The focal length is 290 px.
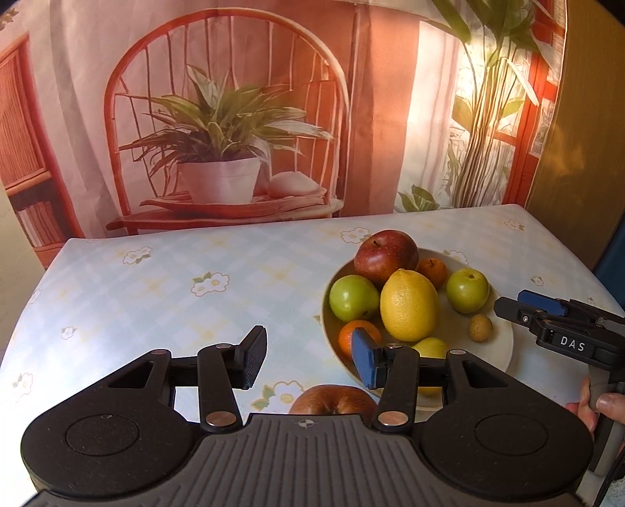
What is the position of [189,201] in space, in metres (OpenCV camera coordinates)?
(-0.207, -0.110, 0.485)

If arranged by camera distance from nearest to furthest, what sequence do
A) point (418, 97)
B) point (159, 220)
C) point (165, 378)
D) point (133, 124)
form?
point (165, 378), point (133, 124), point (418, 97), point (159, 220)

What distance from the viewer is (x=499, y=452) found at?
0.041 meters

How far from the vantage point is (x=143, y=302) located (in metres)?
0.296

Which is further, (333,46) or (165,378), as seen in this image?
(333,46)

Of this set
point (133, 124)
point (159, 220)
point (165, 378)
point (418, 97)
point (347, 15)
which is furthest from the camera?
point (159, 220)

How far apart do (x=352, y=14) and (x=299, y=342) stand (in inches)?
17.44

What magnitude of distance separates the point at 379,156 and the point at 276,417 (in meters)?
0.499

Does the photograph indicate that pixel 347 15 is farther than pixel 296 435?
Yes

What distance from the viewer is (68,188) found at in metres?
0.406

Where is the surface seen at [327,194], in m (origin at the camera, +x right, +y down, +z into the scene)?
(0.041, -0.122, 0.514)

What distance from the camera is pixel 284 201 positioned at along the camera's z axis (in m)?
0.502

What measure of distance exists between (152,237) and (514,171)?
28.98 inches

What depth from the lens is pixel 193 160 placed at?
1.423ft

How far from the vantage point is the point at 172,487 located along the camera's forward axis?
0.120ft

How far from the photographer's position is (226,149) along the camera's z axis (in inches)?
16.88

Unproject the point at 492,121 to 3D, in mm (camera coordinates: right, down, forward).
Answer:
(369, -279, 437)

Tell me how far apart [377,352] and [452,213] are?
16.77 inches

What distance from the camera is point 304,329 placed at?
0.905 ft

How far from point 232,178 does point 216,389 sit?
43.7cm

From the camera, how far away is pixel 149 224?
0.502 m

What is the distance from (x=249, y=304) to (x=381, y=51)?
0.410m

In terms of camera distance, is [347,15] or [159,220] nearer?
[347,15]
